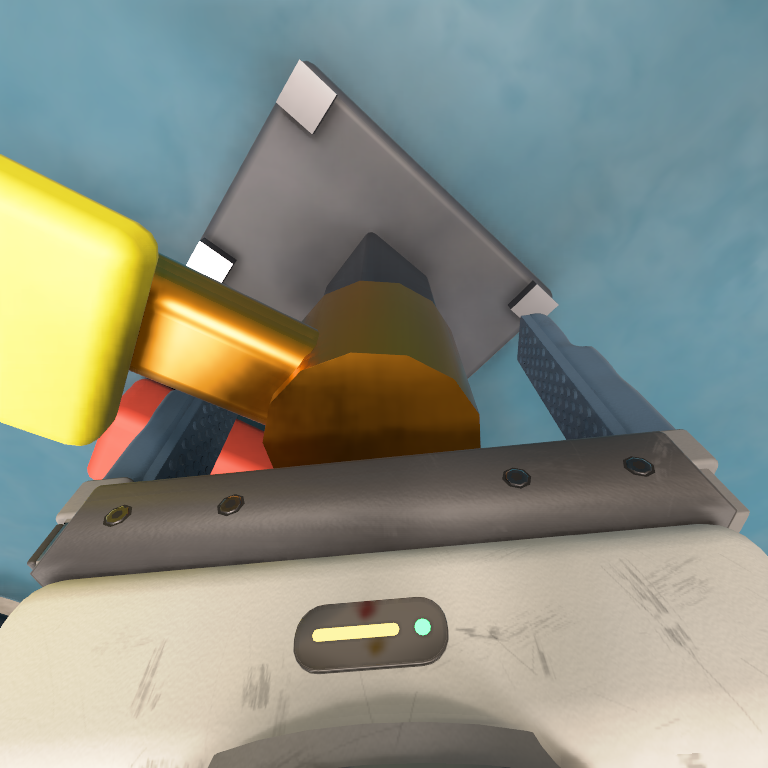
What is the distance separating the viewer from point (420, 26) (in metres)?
0.156

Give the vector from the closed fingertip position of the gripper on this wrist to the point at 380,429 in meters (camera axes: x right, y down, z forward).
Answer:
(0.001, 0.023, -0.070)

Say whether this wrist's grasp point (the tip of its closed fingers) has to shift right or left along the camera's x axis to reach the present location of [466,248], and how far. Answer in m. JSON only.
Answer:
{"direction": "right", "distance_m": 0.039}

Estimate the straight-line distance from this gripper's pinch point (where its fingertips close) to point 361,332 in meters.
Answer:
0.073

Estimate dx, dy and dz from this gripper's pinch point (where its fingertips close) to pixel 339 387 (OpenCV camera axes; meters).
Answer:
(-0.008, 0.013, -0.076)

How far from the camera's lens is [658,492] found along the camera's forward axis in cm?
6.5

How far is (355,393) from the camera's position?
0.290 feet

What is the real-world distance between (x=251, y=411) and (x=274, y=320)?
0.073 ft

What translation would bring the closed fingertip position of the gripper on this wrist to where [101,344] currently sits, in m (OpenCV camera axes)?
(-0.048, 0.006, -0.092)

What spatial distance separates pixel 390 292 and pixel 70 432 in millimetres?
80

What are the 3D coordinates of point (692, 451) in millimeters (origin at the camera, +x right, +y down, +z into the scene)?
(65, 14, 86)

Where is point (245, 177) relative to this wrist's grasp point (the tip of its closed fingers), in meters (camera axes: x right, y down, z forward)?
(-0.056, -0.073, 0.006)

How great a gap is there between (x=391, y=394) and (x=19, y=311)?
0.067 meters

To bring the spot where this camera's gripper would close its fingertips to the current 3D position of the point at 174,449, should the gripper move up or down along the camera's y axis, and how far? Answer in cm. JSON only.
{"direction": "down", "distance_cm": 3.0}

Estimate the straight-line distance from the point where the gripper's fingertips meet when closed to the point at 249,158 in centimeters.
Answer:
9.6

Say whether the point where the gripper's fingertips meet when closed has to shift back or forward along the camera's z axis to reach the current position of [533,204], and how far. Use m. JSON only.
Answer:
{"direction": "forward", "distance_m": 0.027}

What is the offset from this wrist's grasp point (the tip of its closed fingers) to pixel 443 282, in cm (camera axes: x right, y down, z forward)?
(3.0, -3.6, 3.1)

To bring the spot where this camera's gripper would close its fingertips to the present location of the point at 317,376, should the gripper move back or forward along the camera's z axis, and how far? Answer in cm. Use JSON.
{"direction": "back", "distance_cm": 7.8}

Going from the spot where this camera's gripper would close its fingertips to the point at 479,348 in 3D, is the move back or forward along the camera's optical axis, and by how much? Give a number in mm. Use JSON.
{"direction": "forward", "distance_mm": 50}

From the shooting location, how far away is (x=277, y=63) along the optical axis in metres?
0.161
